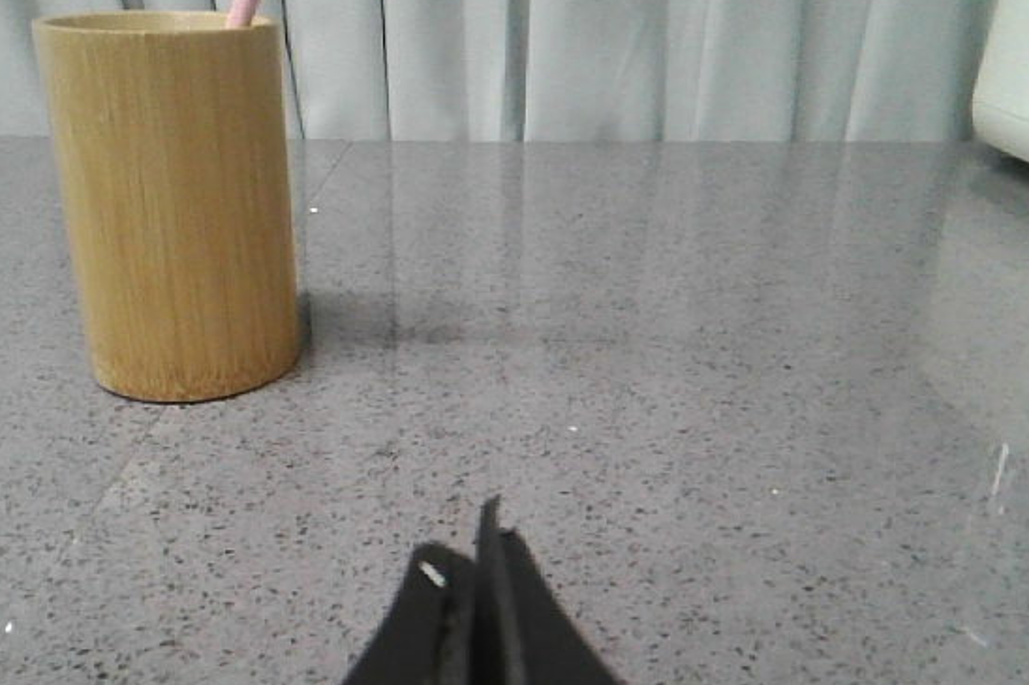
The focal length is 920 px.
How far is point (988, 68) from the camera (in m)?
0.63
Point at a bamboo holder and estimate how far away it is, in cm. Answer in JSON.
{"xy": [181, 201], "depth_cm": 31.2}
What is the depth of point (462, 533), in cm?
26.9
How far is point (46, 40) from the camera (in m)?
0.30
